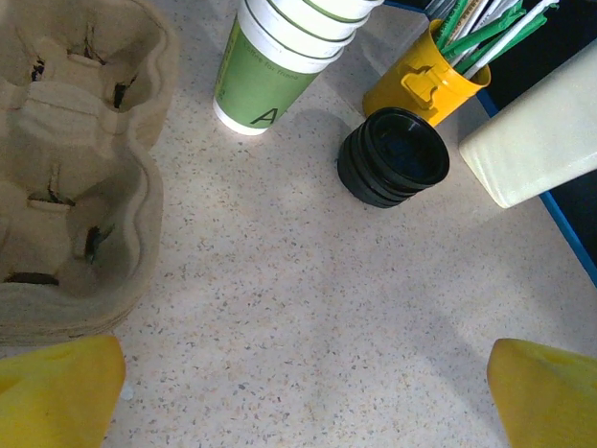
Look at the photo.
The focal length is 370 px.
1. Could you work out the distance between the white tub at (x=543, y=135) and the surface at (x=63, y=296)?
51.5 centimetres
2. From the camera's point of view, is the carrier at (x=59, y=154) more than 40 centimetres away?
no
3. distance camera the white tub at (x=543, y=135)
45.1 centimetres
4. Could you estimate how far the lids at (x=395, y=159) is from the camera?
35.9 centimetres
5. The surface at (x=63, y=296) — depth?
15.8 centimetres
